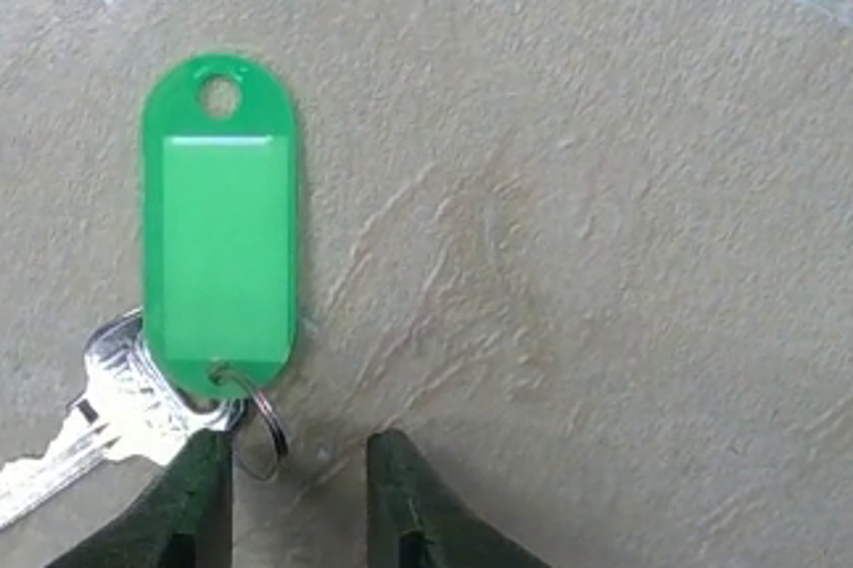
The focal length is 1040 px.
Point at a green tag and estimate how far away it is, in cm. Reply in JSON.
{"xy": [220, 130], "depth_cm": 14.7}
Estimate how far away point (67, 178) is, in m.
0.154
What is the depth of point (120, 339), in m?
0.158
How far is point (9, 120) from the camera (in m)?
0.153
